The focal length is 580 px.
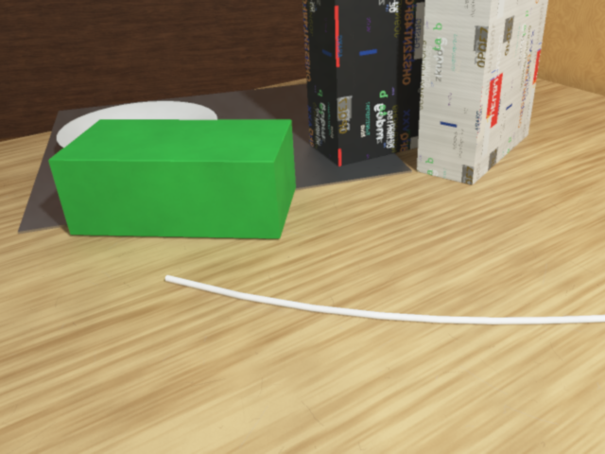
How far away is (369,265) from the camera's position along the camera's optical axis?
417 millimetres

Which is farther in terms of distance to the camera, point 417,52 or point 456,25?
point 417,52

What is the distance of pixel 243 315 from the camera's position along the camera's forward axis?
0.376 metres

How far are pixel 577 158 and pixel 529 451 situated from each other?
0.376 metres

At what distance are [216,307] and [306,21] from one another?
0.304m

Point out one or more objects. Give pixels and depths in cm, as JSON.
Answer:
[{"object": "box", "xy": [178, 178], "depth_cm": 43.6}]

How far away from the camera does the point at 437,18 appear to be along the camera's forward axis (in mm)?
473

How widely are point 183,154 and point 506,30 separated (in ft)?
0.945

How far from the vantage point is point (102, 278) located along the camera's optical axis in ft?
1.384

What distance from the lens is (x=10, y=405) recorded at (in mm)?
321

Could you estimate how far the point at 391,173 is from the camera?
0.546 meters

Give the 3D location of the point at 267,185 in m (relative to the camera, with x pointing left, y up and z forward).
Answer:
(0.025, 0.030, 0.429)

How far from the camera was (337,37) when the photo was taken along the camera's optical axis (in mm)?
504

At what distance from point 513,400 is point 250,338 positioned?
156mm

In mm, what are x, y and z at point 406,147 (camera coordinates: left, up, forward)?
(-106, 82, 589)

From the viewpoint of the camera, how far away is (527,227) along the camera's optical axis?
0.451 meters

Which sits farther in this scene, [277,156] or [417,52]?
[417,52]

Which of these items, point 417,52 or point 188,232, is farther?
point 417,52
